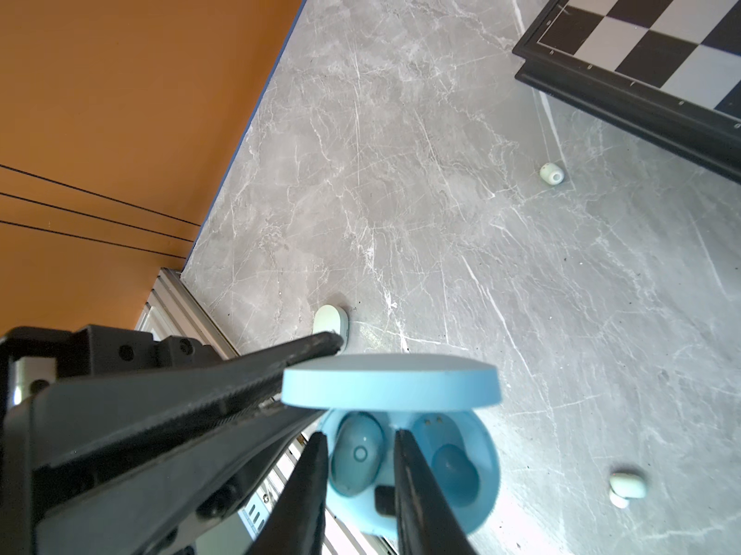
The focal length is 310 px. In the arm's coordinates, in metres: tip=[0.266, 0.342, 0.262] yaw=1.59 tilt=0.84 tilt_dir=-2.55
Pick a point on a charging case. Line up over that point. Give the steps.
Charging case: at (480, 484)
Where the gripper would land: (357, 445)
Offset right in the image ≈ 0.032 m
Offset up in the image ≈ -0.010 m
Image right, in the arm's axes = (cos(yaw), sin(yaw)) = (cos(1.59), sin(1.59)) = (-0.019, 1.000)
Image up, in the arm's axes = (-sin(yaw), cos(yaw)) = (-1.000, -0.019)
Move = offset right × image right + offset up × image up = 0.032 × (-0.019, 1.000) + (-0.010) × (-1.000, -0.019) = (0.009, 0.032) m
New position = tip + move = (0.266, 0.342) + (0.009, 0.032) = (0.275, 0.374) m
Distance to move = √(0.009² + 0.032²) = 0.033 m
Already lined up (within 0.02 m)? 0.033 ≥ 0.02, so no
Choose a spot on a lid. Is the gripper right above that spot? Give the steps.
Lid: at (390, 382)
Where the gripper would land: (357, 445)
Offset right in the image ≈ 0.020 m
Offset up in the image ≈ 0.021 m
Image right, in the arm's axes = (cos(yaw), sin(yaw)) = (cos(1.59), sin(1.59)) = (-0.019, 1.000)
Image up, in the arm's axes = (-sin(yaw), cos(yaw)) = (-1.000, -0.019)
Move = offset right × image right + offset up × image up = 0.020 × (-0.019, 1.000) + 0.021 × (-1.000, -0.019) = (-0.021, 0.020) m
New position = tip + move = (0.266, 0.342) + (-0.021, 0.020) = (0.245, 0.362) m
Distance to move = √((-0.021)² + 0.020²) = 0.029 m
Lined up (within 0.02 m)? 0.029 ≥ 0.02, so no
